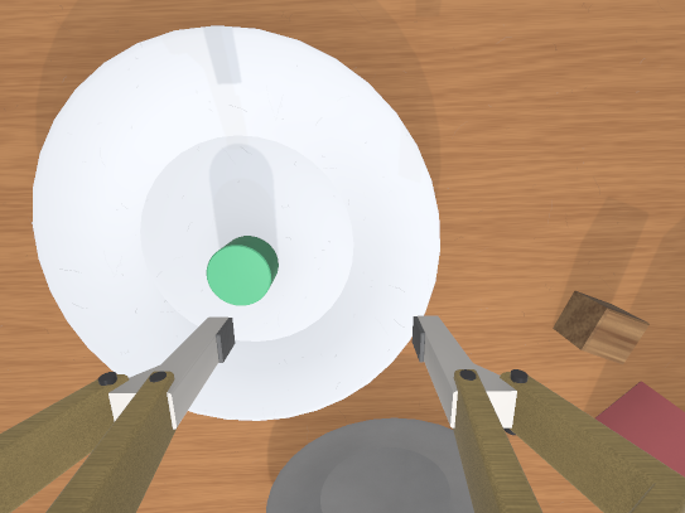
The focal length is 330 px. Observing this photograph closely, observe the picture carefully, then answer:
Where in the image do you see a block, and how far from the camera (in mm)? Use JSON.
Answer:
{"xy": [599, 328], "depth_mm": 185}

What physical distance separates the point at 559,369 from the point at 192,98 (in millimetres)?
281

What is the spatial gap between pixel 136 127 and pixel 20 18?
0.259ft

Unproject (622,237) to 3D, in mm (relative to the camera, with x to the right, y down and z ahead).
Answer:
(171, -12, 200)

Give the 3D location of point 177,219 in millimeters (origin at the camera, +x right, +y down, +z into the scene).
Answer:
(-96, -21, 190)

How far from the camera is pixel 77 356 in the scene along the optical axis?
218 millimetres

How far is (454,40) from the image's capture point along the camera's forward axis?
0.556 ft

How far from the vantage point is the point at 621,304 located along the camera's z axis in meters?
0.212

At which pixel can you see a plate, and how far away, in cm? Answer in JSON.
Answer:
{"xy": [220, 175], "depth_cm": 18.3}

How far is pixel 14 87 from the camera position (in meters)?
0.173

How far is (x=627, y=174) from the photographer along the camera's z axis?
0.622 ft

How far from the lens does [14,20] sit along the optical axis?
164 mm

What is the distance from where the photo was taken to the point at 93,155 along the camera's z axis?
17.0cm

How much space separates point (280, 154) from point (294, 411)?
0.157 metres

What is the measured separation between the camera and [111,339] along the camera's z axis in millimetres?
196

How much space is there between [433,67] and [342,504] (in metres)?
0.302

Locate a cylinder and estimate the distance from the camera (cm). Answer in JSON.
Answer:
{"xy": [242, 270], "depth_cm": 17.4}
